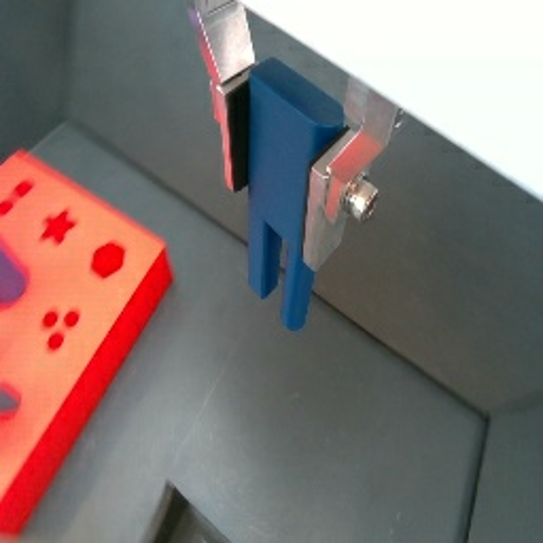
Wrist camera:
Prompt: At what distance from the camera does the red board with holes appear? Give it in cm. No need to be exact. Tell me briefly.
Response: Roughly 33 cm.

